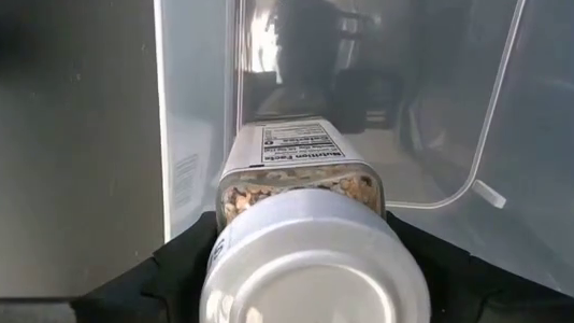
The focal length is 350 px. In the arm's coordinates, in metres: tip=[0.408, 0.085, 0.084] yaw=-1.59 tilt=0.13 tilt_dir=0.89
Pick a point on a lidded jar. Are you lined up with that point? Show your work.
Lidded jar: at (314, 253)
Going straight down, the gripper lands at: (296, 230)
Gap right in the picture ≈ 0.004 m
Gap up in the picture ≈ 0.017 m, after correcting for the viewing angle (in raw pixels, the point is below the landing spot)
Picture right, in the arm's axes = (cos(yaw), sin(yaw)) = (cos(-1.59), sin(-1.59)) = (-0.019, -1.000)
Picture up, in the arm's axes = (-sin(yaw), cos(yaw)) = (1.000, -0.019)
Move = gap right × picture right + gap up × picture up = 0.004 × (-0.019, -1.000) + 0.017 × (1.000, -0.019) = (0.017, -0.004) m
New position = tip + move = (0.408, 0.085) + (0.017, -0.004) = (0.425, 0.081) m
Length of the move = √(0.017² + (-0.004)²) = 0.017 m
Lined up (within 0.02 m)? 0.017 < 0.02, so yes
